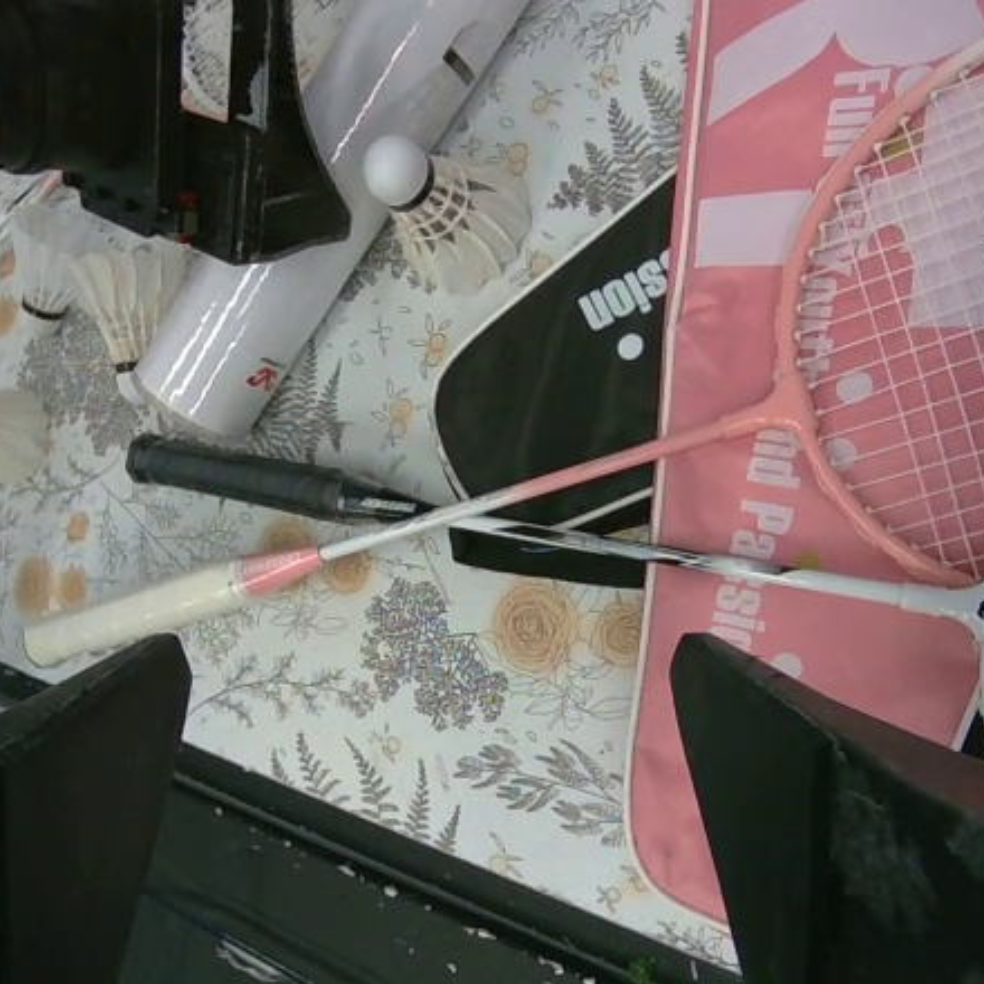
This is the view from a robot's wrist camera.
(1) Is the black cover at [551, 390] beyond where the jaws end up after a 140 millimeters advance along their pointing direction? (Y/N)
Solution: Y.
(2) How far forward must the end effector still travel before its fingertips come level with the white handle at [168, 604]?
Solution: 181 millimeters.
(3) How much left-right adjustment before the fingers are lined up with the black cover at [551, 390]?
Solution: 52 millimeters to the right.
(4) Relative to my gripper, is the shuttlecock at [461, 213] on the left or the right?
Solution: Right.
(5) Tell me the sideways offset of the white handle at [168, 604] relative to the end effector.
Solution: 131 millimeters to the left.
